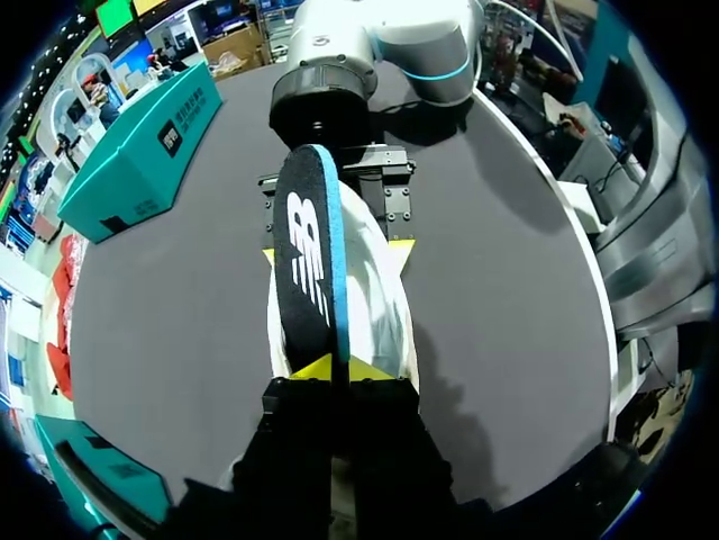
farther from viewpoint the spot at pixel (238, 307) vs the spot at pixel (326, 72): the spot at pixel (238, 307)
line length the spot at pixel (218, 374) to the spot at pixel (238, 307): 0.074 m
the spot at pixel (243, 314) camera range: 0.222 m
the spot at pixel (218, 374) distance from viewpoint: 0.198 m
